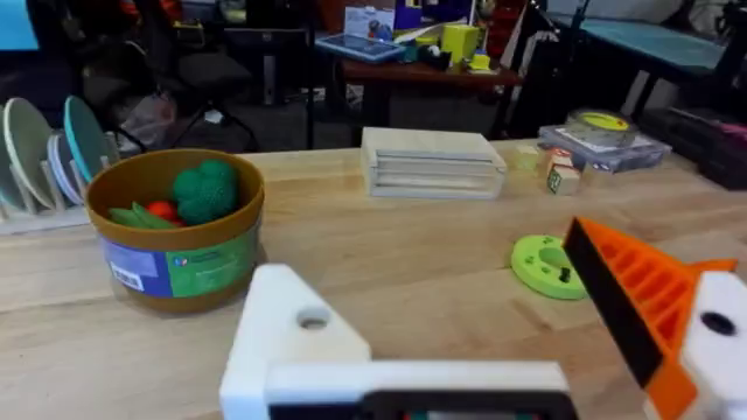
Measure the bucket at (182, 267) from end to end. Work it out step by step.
True span ~ 15.6 cm
Edge pixels: (174, 149), (174, 312)
Apparent span = 312 - 149 = 163 px
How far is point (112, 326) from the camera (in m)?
0.353
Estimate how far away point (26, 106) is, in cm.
44.3
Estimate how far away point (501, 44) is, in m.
3.355
